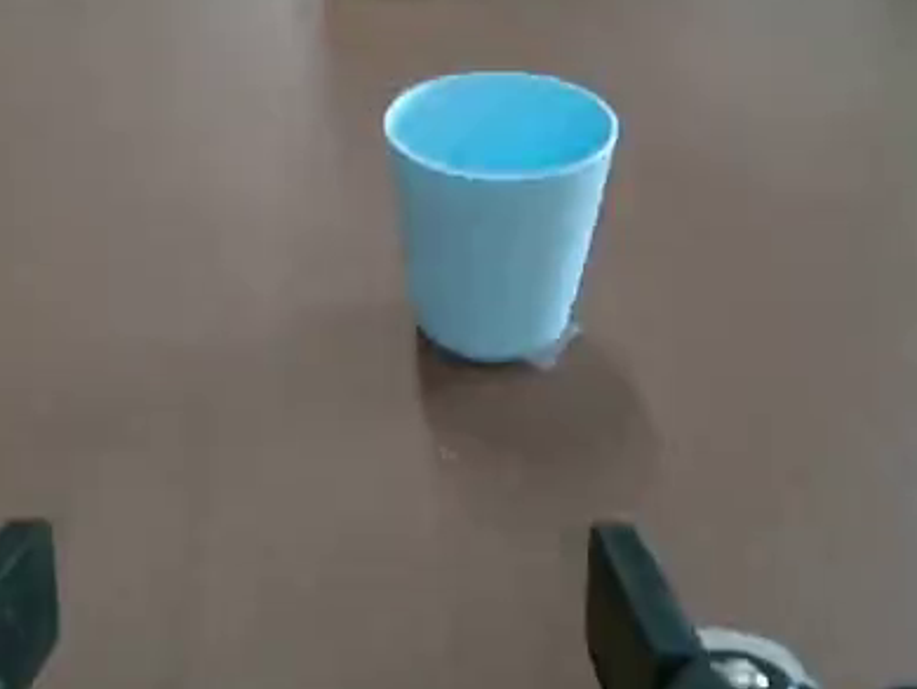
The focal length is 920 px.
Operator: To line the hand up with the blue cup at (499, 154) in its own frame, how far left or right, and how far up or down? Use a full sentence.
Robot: The gripper should go 4.9 cm to the right and 5.9 cm up.
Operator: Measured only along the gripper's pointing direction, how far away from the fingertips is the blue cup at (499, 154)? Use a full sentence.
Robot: For the fingertips to be even with the blue cup at (499, 154), the arm must advance 18.0 cm.
